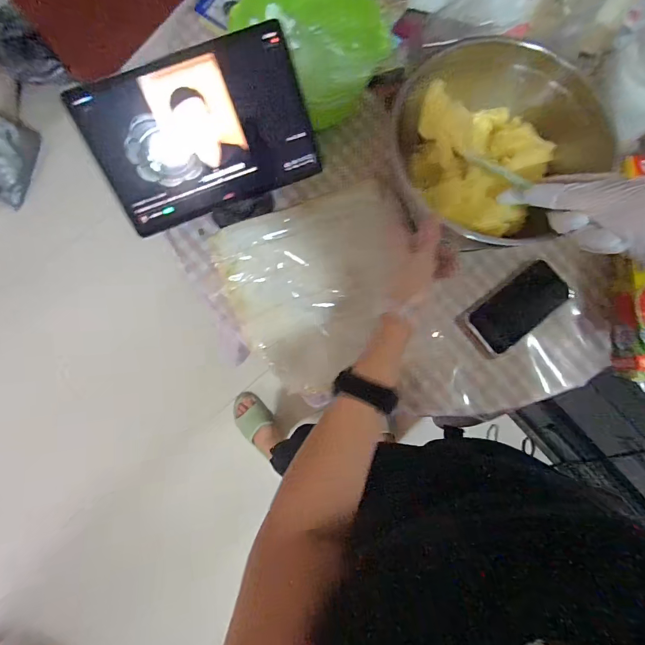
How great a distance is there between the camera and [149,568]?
4.537 feet

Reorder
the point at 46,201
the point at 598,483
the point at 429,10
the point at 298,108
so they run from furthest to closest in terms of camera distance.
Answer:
the point at 46,201, the point at 598,483, the point at 429,10, the point at 298,108

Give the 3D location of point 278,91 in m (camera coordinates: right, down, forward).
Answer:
(-0.051, -0.272, 0.442)

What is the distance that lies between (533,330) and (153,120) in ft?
1.855

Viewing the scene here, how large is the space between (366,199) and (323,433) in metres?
0.358

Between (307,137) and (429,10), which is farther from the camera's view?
(429,10)

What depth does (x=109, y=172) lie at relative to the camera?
43.5 centimetres

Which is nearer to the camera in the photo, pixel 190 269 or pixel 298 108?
pixel 298 108

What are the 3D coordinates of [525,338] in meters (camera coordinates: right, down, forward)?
(0.295, 0.023, 0.546)

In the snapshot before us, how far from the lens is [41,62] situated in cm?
117.8

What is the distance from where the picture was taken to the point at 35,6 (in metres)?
1.036

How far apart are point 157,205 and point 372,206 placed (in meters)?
0.292

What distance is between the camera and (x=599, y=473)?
972 mm

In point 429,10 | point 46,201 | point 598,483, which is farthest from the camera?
point 46,201

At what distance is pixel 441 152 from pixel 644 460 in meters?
0.823

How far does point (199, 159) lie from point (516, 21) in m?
0.515

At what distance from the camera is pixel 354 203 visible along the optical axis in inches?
21.91

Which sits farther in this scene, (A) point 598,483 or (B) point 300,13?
(A) point 598,483

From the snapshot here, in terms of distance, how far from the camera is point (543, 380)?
0.546 m

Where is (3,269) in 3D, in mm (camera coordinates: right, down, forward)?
(-1204, -200, 1418)

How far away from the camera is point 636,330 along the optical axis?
51.4 cm

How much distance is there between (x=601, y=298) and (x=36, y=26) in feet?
5.147

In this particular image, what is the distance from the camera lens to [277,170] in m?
0.480
